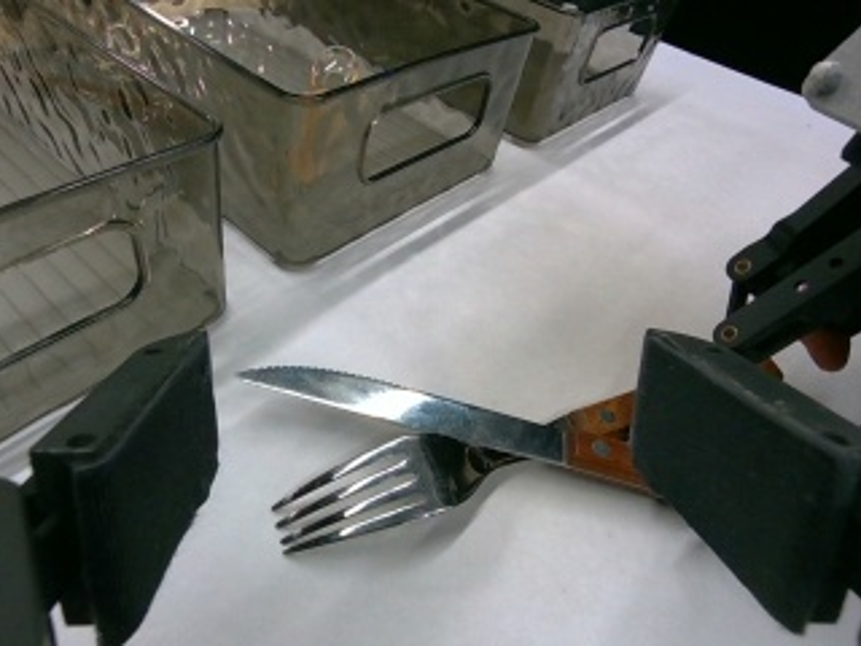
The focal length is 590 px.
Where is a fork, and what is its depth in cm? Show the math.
Pixel: (415, 477)
Endpoints: (284, 513), (502, 452)
Size in the image = sqrt((502 - 284)^2 + (513 - 452)^2) = 226 px
Physical size: about 6.9 cm
Depth = focal length * physical size / size in the image = 590 * 6.9 / 226 = 18.0 cm
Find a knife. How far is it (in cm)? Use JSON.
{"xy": [579, 442], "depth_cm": 18.5}
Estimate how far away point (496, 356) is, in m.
0.23
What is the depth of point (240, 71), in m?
0.20
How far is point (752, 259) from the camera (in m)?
0.19
